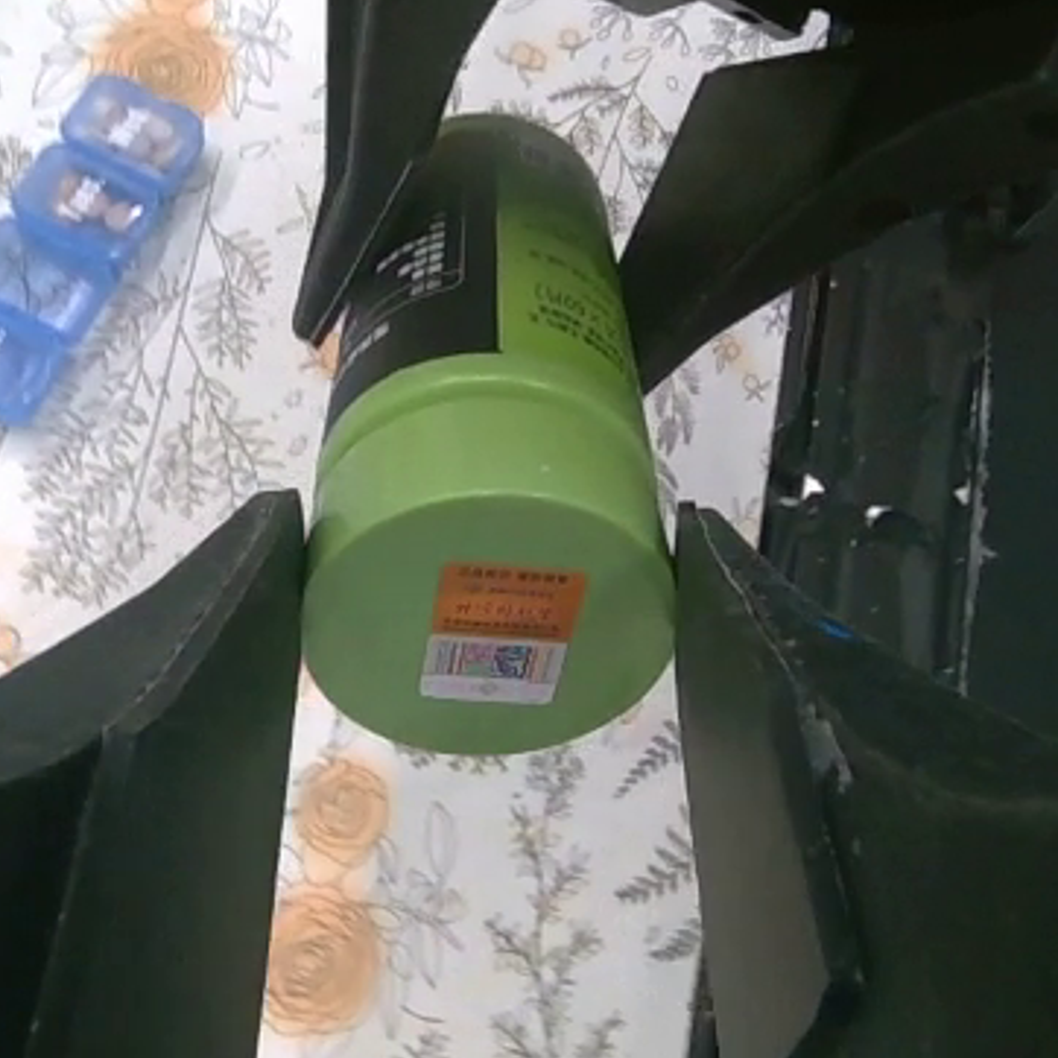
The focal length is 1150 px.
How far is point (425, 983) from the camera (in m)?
0.327
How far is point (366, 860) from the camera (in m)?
0.334
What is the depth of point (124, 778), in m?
0.070
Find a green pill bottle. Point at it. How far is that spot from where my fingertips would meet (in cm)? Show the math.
Where the fingertips would meet: pixel (492, 529), depth ≈ 14.9 cm
Green pill bottle: pixel (489, 577), depth ≈ 14.1 cm
Forward = object depth − fingertip depth = 14.1 − 14.9 = -0.8 cm
Right of the fingertips ≈ 0.0 cm
Down from the fingertips ≈ 0.5 cm
Straight-line distance = √(forward² + right² + down²) = √((-0.8)² + 0.0² + 0.5²) = 0.9 cm
